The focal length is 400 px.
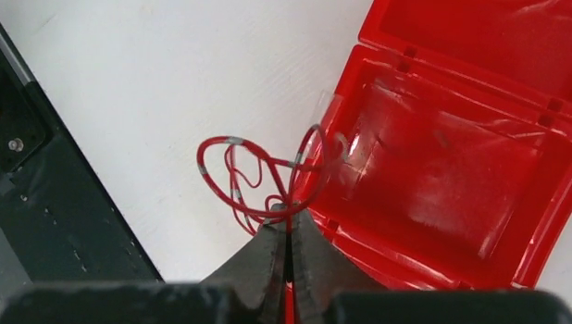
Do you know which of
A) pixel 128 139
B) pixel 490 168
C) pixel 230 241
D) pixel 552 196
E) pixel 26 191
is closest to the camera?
pixel 552 196

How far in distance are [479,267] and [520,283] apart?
0.102 ft

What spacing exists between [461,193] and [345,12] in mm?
177

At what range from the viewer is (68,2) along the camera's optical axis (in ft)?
1.34

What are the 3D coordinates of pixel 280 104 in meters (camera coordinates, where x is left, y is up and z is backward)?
(0.004, 0.051, -0.352)

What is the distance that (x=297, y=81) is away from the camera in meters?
0.35

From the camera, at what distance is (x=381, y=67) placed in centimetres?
25.5

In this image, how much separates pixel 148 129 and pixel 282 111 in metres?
0.14

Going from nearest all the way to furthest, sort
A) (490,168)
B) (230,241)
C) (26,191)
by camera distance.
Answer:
1. (490,168)
2. (230,241)
3. (26,191)

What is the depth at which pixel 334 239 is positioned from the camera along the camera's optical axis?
264 millimetres

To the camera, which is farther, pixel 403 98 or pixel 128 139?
pixel 128 139

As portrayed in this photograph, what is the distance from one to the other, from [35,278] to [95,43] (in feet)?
0.83

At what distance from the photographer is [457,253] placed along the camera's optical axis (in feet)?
1.00

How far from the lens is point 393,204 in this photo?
0.33m

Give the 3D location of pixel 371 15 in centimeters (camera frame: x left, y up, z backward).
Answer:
(-5.5, 9.4, -25.4)

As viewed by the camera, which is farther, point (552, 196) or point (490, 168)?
point (490, 168)

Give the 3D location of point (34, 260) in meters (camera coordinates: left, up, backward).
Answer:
(0.267, -0.105, -0.425)

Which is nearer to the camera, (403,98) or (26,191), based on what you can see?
(403,98)

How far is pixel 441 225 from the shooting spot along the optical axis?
31.7 cm

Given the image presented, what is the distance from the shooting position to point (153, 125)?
385 millimetres

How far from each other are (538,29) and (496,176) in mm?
115

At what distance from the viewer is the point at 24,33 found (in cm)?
42.1

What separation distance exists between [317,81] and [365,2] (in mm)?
76
